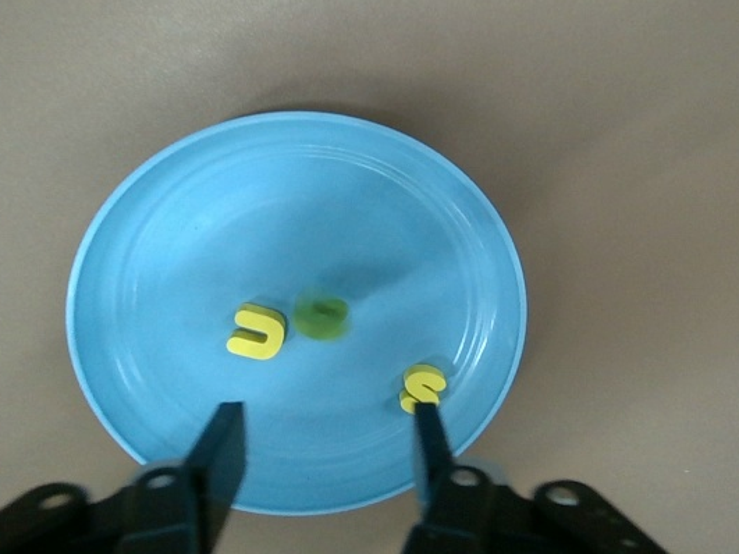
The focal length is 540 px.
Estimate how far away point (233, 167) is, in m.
0.22
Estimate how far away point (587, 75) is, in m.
0.23
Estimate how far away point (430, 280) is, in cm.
24.9
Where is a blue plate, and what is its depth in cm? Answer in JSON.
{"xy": [266, 209], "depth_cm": 23.2}
